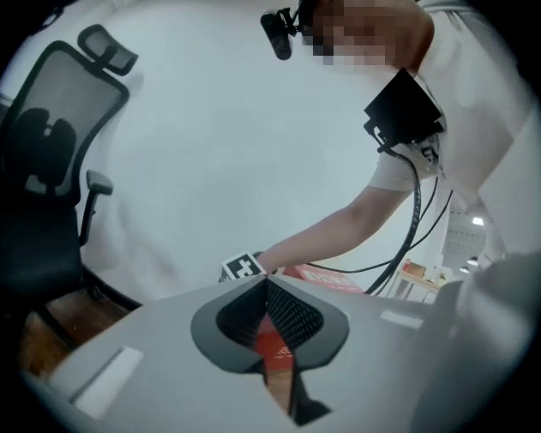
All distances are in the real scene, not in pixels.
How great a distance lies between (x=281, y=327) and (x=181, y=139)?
563 mm

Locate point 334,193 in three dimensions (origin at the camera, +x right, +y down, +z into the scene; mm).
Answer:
(295, -106, 553)

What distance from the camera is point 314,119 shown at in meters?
0.488

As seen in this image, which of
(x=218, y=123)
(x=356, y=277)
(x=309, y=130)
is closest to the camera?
(x=218, y=123)

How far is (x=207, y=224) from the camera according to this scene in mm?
427

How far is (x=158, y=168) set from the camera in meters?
0.355

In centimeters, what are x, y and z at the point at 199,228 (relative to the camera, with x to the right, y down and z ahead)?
(-25.0, 4.3, 42.2)

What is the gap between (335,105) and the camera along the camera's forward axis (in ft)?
1.665

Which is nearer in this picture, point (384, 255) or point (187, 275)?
point (187, 275)

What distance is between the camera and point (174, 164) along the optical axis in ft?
1.220

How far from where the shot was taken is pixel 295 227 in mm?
519

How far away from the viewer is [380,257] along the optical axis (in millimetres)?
748

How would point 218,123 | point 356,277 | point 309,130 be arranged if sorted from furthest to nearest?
point 356,277, point 309,130, point 218,123

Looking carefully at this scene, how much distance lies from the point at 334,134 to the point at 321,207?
0.367 metres

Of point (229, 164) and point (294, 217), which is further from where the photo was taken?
point (294, 217)

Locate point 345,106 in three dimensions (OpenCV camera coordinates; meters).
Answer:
(0.410, -0.607, 0.523)

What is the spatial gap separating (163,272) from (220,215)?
0.351 m

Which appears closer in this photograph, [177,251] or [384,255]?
[177,251]

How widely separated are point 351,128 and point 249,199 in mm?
661

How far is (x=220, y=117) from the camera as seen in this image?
0.396 meters

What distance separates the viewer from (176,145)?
364 millimetres

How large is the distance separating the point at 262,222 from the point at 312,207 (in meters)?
0.222
